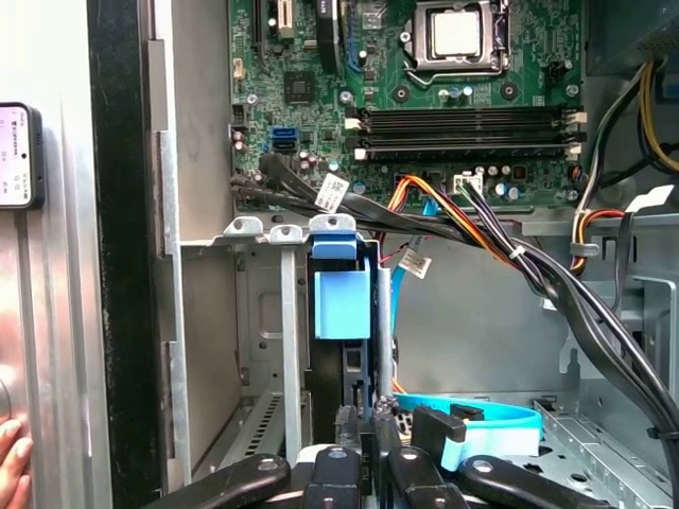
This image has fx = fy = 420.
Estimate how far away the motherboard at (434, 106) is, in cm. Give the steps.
Physical size ≈ 23.8 cm
Opposite edges: (232, 106), (580, 106)
Size in the image = 580 − 232 = 348 px
Distance from the camera = focal length × physical size ÷ size in the image = 420 × 23.8 ÷ 348 = 28.7 cm
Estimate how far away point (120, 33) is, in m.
0.14
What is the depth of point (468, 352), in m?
0.32
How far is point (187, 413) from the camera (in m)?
0.15
